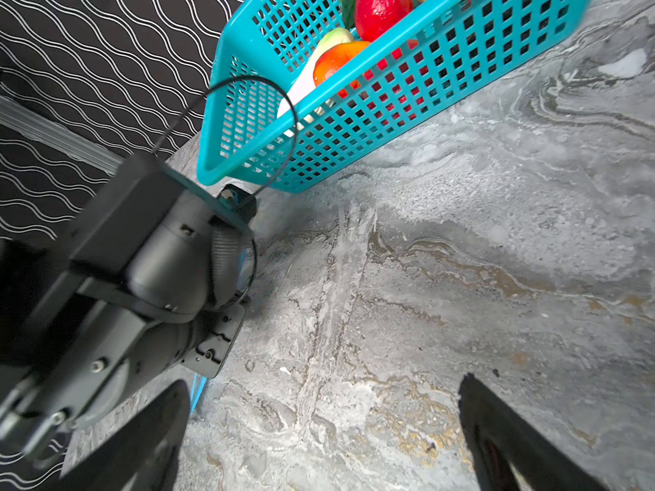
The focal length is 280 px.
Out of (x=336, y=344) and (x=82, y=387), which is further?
(x=336, y=344)

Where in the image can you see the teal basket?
(372, 106)

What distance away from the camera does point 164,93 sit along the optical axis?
0.571 meters

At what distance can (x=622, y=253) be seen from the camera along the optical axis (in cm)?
15.0

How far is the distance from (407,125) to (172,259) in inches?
8.63

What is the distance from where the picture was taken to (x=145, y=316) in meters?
0.133

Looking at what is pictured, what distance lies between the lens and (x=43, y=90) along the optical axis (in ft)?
1.814

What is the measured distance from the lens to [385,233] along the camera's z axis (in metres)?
0.242

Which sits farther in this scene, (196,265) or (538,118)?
(538,118)

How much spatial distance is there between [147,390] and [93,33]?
56.9 centimetres

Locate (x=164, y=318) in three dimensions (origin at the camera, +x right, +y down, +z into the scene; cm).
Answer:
(-8.1, 3.4, 13.7)

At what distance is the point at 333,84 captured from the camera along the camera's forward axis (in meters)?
0.179

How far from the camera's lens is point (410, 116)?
0.795ft

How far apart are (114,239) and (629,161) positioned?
0.274 meters

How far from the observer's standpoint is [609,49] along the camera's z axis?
18.2cm

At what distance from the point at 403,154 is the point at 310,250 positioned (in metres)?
0.128

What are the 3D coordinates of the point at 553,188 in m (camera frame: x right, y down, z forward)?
(0.146, -0.035, 0.178)
